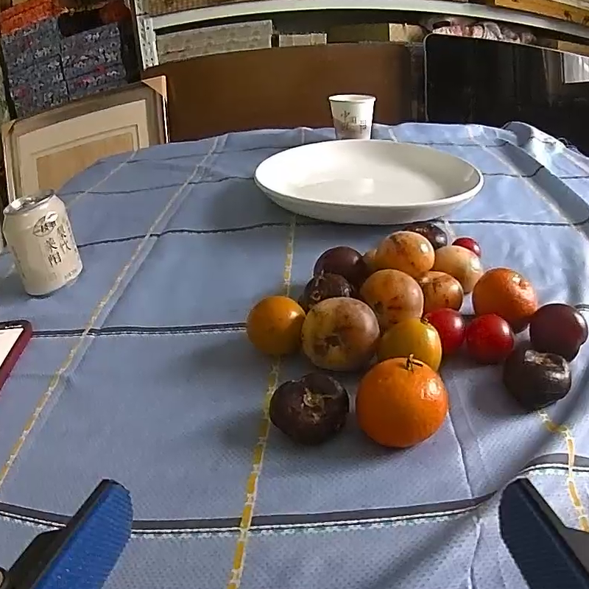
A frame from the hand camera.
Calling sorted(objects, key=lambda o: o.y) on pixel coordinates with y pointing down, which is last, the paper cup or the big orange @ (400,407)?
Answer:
the big orange
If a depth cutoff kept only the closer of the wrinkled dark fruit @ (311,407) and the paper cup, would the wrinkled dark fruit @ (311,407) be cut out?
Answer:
no
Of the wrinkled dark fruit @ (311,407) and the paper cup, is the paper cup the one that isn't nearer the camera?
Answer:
yes
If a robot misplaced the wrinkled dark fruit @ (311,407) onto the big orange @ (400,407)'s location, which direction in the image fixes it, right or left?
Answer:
left
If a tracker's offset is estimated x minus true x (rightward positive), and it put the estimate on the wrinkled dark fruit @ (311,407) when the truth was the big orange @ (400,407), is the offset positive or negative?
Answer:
negative
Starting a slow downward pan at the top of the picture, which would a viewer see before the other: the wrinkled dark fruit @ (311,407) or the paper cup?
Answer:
the paper cup
